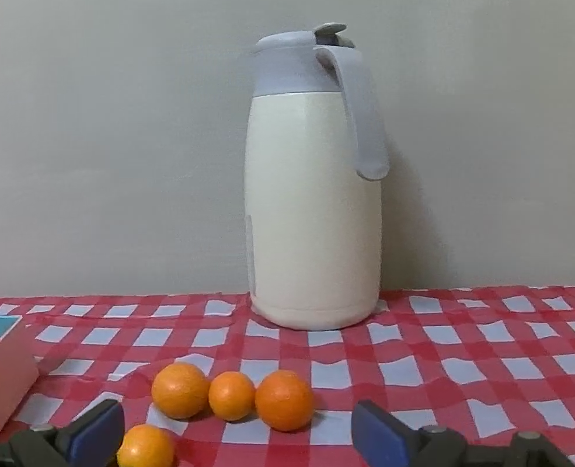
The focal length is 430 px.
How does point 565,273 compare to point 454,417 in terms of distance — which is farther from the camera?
point 565,273

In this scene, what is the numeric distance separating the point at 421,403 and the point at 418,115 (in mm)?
320

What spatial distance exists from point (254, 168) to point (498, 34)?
34.4 cm

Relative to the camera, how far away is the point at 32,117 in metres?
0.482

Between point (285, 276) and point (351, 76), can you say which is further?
point (285, 276)

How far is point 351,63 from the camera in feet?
1.005

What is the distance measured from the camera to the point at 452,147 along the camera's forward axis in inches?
18.57

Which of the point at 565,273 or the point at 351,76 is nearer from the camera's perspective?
the point at 351,76

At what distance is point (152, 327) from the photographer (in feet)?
1.313

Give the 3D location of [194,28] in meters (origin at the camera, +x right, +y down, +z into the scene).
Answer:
(-0.099, -0.240, 0.455)

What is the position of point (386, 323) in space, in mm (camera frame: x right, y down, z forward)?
(93, 81, 392)

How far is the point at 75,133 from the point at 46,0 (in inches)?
7.74

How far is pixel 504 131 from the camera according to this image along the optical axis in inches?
18.25

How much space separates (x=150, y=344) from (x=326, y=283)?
0.166 m

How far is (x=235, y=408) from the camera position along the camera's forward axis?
0.837ft

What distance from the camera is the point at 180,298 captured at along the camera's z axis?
468 millimetres

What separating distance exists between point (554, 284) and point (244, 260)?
0.409 m

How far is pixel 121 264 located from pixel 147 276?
3.7 centimetres

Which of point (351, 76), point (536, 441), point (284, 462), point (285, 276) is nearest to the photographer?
point (536, 441)

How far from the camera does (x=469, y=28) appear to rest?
439 millimetres

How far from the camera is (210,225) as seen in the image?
507mm

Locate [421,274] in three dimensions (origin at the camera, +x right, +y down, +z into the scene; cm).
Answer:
(16.1, 4.5, 50.6)

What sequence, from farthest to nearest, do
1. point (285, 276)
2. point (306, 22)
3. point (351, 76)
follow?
point (306, 22)
point (285, 276)
point (351, 76)
